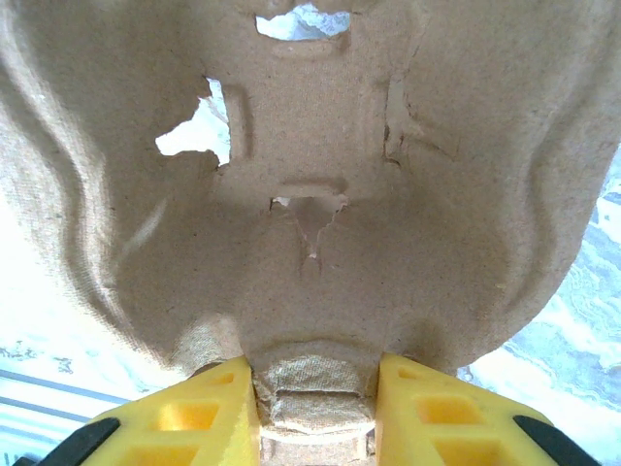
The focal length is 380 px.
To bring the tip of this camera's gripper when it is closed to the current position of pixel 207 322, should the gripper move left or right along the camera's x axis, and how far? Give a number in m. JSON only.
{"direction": "left", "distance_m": 0.025}

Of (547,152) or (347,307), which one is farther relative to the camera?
(347,307)

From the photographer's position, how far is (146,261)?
0.08 metres

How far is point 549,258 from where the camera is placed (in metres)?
0.07

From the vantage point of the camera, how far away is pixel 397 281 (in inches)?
3.67

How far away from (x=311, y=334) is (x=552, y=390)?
0.26m

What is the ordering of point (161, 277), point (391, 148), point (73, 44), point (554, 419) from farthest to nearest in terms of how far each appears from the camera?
point (554, 419)
point (391, 148)
point (161, 277)
point (73, 44)

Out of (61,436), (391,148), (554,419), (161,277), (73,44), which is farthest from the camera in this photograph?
(61,436)

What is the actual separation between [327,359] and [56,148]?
0.06 metres

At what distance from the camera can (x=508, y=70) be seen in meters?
0.07

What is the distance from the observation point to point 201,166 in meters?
0.10

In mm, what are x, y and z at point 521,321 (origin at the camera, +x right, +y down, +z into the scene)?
(45, 19, 80)

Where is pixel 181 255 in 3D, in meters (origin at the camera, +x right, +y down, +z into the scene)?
(-0.031, 0.005, 0.092)

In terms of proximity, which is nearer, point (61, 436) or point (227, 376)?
point (227, 376)

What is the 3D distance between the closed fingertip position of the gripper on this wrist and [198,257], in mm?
41

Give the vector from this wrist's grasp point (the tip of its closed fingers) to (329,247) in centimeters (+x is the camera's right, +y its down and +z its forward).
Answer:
(0.4, -3.2, 0.7)

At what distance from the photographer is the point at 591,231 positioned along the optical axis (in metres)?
0.23

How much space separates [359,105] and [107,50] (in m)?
0.06

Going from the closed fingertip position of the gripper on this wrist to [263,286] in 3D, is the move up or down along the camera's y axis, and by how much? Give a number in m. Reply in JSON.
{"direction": "up", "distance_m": 0.022}

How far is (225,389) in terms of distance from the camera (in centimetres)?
7.4

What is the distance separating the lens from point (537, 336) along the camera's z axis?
0.25m

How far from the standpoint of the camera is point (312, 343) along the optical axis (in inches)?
3.24

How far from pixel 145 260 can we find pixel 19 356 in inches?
13.41

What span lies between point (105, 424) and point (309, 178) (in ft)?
0.25

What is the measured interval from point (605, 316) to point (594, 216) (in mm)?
67

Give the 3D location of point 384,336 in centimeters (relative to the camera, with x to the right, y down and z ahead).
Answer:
(1.7, 2.3, 8.6)

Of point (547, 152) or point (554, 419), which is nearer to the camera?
point (547, 152)
